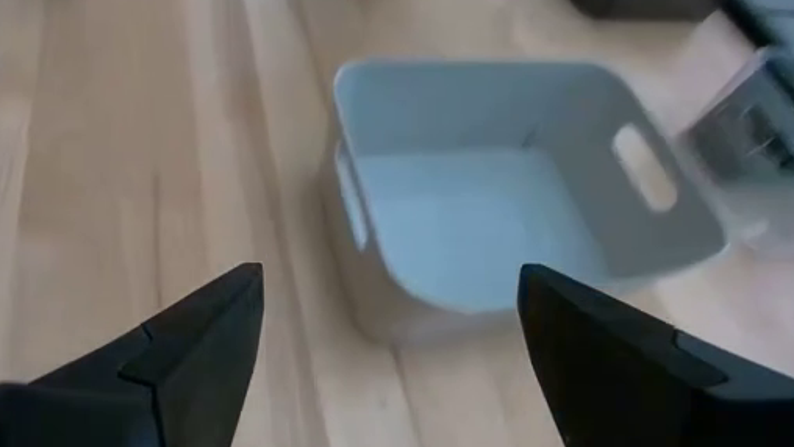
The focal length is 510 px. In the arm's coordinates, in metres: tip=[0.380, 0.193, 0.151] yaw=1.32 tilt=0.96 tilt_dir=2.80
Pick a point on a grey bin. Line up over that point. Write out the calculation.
Grey bin: pixel (527, 208)
Where the gripper would land: (319, 418)
Gap right in the image ~ 0.139 m
Gap up in the image ~ 0.139 m
Image right, in the arm's axes = (cos(yaw), sin(yaw)) = (cos(1.32), sin(1.32)) = (0.248, 0.969)
Image up, in the arm's axes = (-sin(yaw), cos(yaw)) = (-0.969, 0.248)
Move = gap right * image right + gap up * image up = 0.139 * (0.248, 0.969) + 0.139 * (-0.969, 0.248) = (-0.100, 0.169) m
Goal = tip + move = (0.380, 0.193) + (-0.100, 0.169) = (0.280, 0.362) m
Distance to move = sqrt((-0.100)**2 + 0.169**2) = 0.196 m
Lined up before moving (within 0.02 m)? 0.196 >= 0.02, so no
